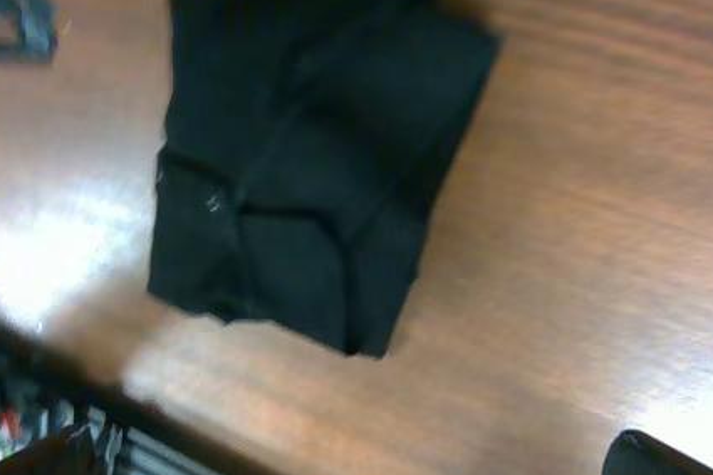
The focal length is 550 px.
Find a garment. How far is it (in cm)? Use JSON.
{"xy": [331, 71], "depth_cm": 27.1}
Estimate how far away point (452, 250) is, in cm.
31.0
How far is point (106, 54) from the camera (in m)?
0.370
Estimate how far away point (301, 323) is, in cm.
29.9
